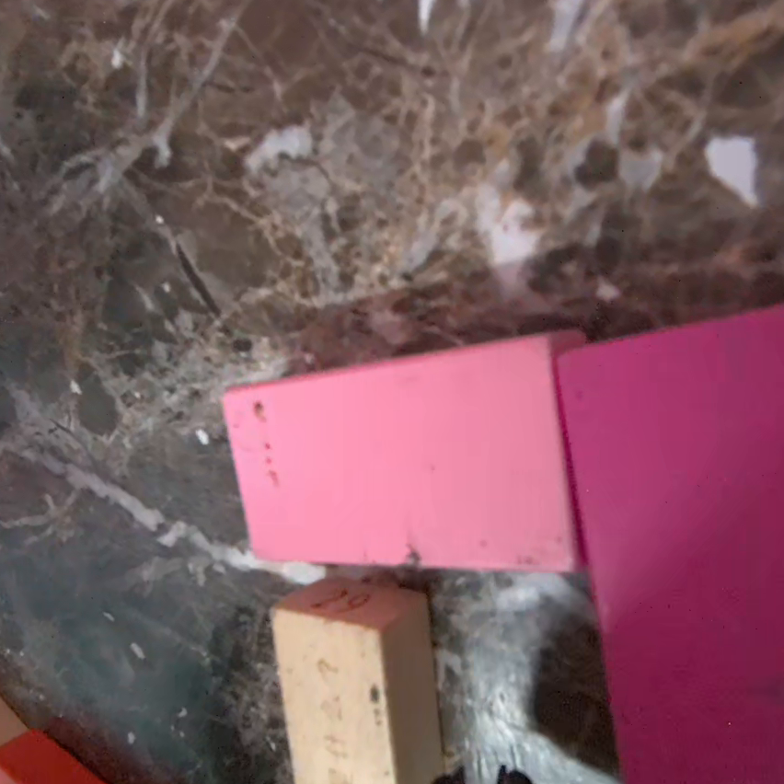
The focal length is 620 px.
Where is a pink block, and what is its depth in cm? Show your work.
Position in the image: (410, 455)
Edges: (403, 358), (403, 565)
Size in the image = 565 - 358 = 207 px
Actual size ≈ 2.8 cm
Distance = focal length · actual size / size in the image = 620 · 2.8 / 207 = 8.4 cm
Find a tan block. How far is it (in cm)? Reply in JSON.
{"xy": [351, 741], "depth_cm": 10.7}
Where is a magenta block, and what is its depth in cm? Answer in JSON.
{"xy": [728, 588], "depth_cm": 7.0}
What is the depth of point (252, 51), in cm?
10.6
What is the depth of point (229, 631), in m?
0.141
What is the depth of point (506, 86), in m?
0.086
